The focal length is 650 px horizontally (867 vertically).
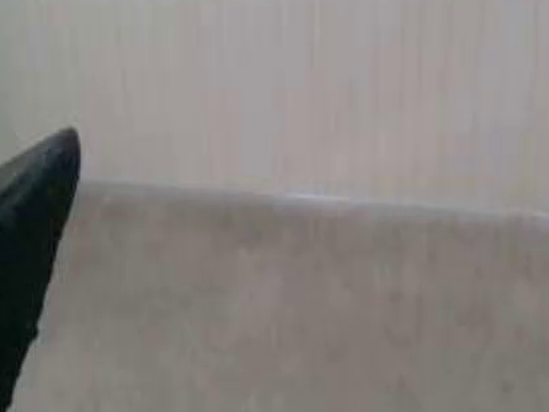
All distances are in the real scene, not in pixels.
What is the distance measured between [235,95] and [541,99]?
45.0 cm

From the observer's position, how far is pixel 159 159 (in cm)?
109.8

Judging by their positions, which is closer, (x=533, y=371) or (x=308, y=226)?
(x=533, y=371)

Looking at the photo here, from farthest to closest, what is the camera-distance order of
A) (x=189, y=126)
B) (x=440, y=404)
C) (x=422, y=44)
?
(x=189, y=126)
(x=422, y=44)
(x=440, y=404)

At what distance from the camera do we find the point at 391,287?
89.7cm

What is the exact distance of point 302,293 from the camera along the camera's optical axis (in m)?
0.900

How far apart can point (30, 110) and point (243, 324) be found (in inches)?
20.01

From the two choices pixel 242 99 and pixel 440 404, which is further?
pixel 242 99

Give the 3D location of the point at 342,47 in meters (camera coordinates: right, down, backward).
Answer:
(0.099, -0.172, -0.930)

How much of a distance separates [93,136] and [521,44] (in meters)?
0.689

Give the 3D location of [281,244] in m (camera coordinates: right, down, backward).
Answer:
(0.011, 0.042, -0.987)

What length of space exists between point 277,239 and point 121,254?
0.765 feet

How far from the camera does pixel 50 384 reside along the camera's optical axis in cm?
80.2

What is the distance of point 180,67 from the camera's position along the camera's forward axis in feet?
3.316

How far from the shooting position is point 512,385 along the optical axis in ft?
2.468

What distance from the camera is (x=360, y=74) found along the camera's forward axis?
943 millimetres

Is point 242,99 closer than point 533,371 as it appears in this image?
No

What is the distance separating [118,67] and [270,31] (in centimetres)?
25.8

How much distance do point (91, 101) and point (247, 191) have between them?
0.278 metres

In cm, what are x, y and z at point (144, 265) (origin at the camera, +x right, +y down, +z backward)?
(-18.9, 6.3, -96.9)

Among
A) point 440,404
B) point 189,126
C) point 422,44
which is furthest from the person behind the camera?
point 189,126

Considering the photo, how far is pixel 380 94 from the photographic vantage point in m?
0.948

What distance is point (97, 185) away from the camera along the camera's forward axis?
114.2cm
